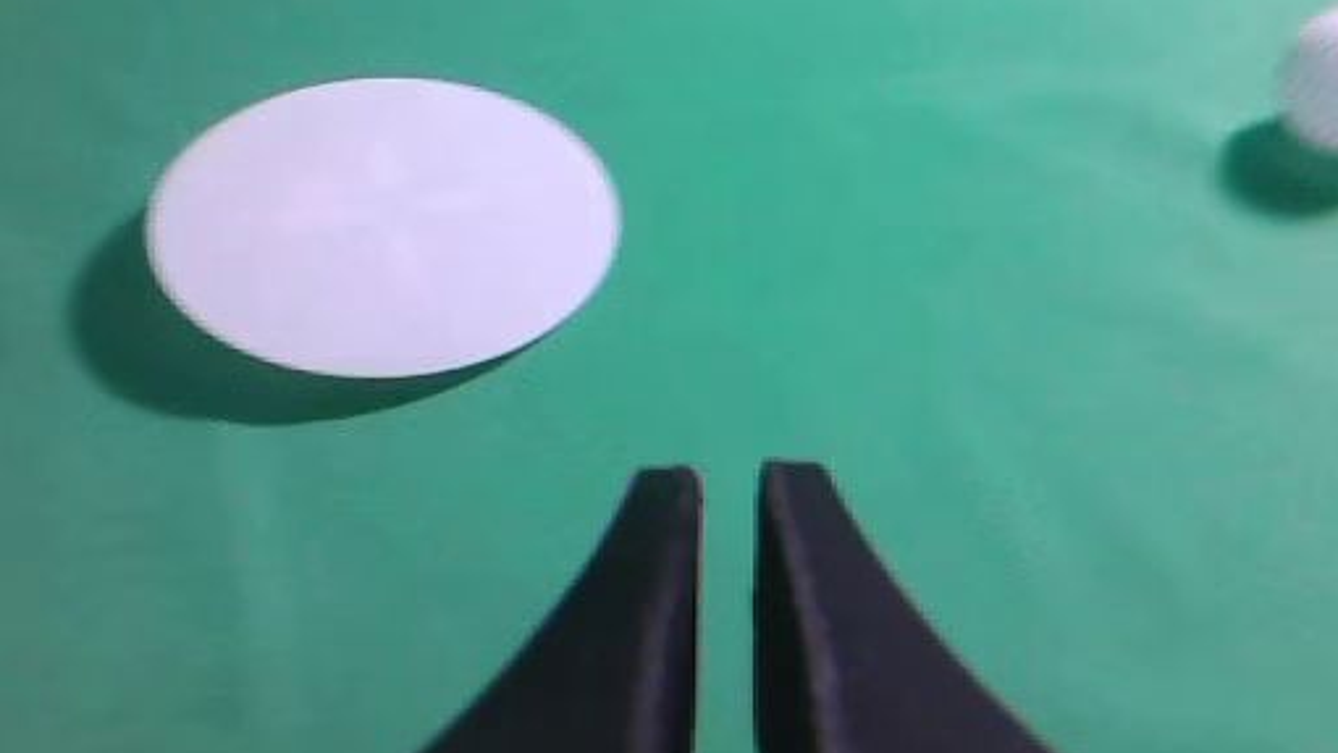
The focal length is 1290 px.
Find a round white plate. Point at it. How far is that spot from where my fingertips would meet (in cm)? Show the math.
Where the fingertips would meet: pixel (735, 563), depth ≈ 12.0 cm
Round white plate: pixel (358, 226), depth ≈ 34.2 cm
Ahead = object depth − fingertip depth = 34.2 − 12.0 = 22.2 cm
Right of the fingertips ≈ -9.6 cm
Down from the fingertips ≈ -3.1 cm
Straight-line distance = √(ahead² + right² + down²) = √(22.2² + (-9.6)² + (-3.1)²) = 24.4 cm
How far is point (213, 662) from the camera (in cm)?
25.1
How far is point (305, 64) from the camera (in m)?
0.418
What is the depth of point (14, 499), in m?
0.280
